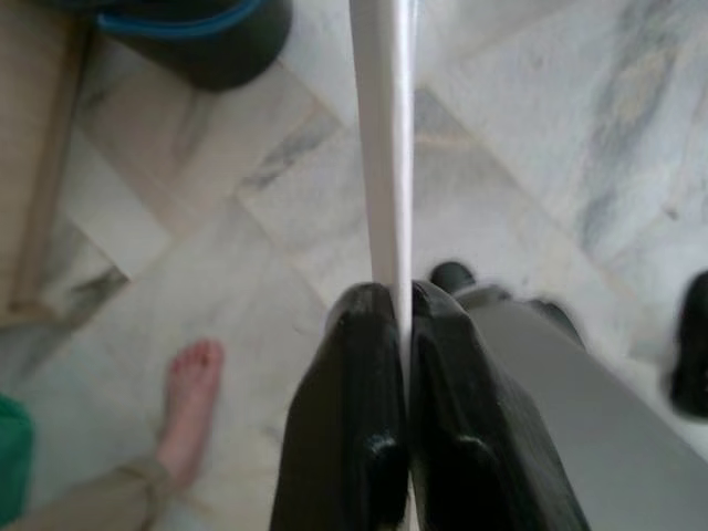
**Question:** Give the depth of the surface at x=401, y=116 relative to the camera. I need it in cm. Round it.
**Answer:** 7

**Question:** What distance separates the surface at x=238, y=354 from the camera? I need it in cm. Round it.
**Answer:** 73

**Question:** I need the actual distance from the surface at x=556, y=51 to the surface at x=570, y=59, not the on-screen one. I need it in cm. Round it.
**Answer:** 2

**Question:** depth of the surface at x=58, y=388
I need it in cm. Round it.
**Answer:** 84

